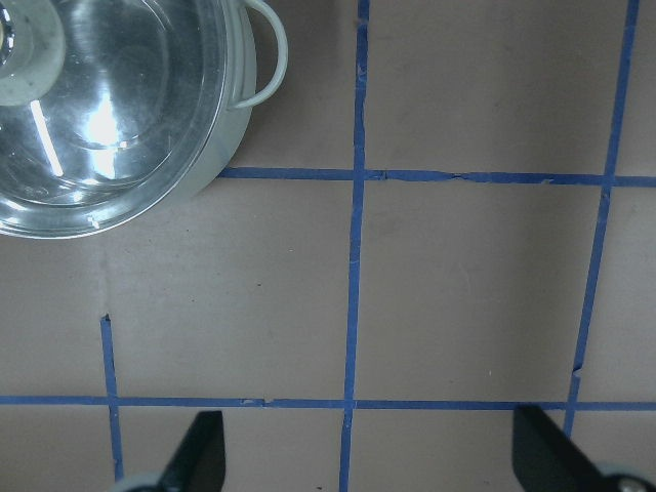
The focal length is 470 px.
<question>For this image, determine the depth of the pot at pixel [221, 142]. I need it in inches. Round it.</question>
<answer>13 inches</answer>
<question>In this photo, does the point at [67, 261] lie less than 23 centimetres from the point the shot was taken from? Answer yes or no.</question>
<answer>No</answer>
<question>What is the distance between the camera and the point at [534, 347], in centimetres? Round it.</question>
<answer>49 centimetres</answer>
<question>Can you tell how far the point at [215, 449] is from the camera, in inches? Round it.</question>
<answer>5 inches</answer>
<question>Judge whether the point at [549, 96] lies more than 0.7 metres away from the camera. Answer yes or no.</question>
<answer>No</answer>
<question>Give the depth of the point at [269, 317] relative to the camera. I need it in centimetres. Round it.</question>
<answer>47 centimetres</answer>
